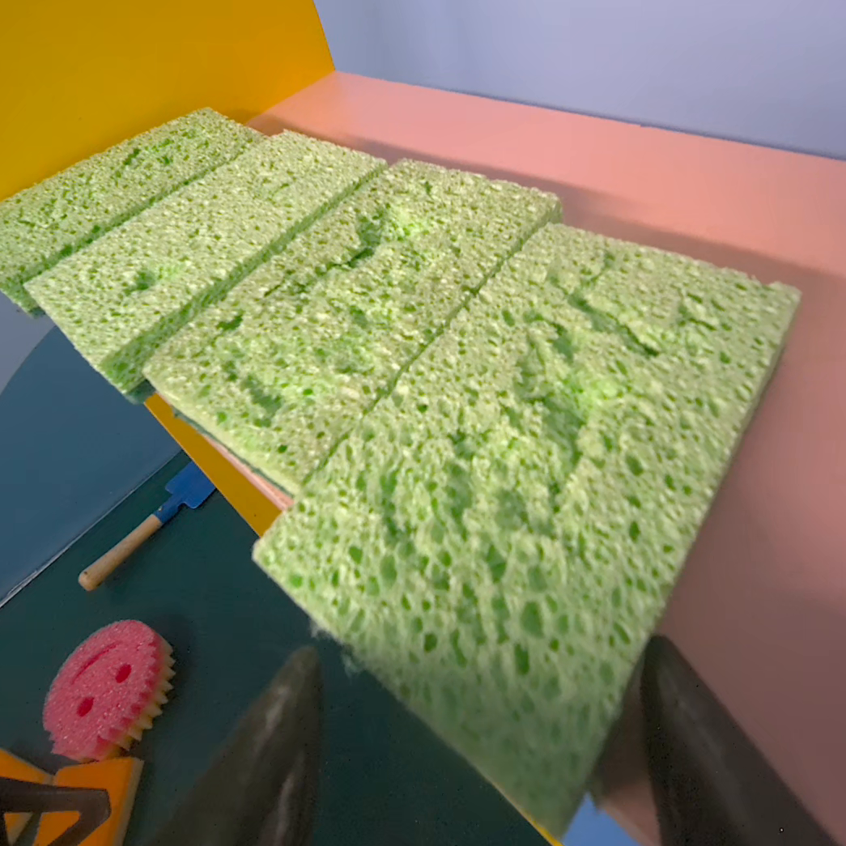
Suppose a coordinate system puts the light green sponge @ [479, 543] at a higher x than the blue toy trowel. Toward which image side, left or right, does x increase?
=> Right.
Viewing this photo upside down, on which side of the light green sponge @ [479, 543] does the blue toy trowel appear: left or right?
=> Right.
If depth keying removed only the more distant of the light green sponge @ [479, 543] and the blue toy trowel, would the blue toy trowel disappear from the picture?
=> Yes.
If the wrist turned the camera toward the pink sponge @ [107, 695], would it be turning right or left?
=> Left.
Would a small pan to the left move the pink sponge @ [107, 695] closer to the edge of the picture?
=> No.
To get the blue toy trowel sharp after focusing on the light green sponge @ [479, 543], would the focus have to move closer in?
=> No.
